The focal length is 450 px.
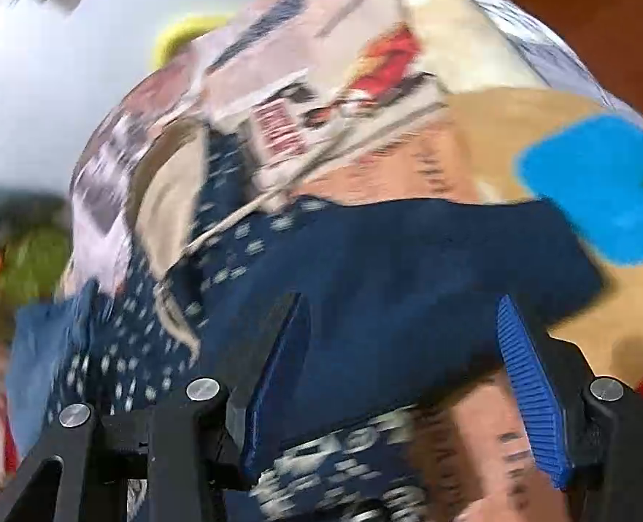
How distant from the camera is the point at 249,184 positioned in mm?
394

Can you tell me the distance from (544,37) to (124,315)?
628 millimetres

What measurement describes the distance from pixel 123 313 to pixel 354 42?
45.1cm

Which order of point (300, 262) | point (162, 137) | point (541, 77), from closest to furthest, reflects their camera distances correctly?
point (300, 262), point (541, 77), point (162, 137)

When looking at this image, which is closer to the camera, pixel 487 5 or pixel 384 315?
pixel 384 315

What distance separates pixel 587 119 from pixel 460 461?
222 millimetres

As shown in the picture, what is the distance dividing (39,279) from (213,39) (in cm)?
136.5

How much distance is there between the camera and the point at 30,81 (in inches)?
51.59

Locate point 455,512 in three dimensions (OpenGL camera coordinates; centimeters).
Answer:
(5.1, -11.0, -16.5)

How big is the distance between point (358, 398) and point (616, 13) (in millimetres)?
1135

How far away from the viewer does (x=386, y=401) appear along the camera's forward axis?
0.183 metres

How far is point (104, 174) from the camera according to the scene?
0.736 m

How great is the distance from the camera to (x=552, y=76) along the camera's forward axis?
1.417ft

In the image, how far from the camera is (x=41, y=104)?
4.567ft

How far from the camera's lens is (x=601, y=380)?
0.235 feet

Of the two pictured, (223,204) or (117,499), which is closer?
(117,499)

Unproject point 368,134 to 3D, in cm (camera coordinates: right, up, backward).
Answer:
(3.6, 10.0, -34.7)

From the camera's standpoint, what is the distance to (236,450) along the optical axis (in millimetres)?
73

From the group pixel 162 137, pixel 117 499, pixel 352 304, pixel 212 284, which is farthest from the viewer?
pixel 162 137

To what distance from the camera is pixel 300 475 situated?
0.587 feet

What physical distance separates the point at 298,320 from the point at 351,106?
1.368 feet

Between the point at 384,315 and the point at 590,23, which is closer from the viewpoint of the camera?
the point at 384,315

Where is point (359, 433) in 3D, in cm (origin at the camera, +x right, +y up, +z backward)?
(1.3, -7.1, -17.4)
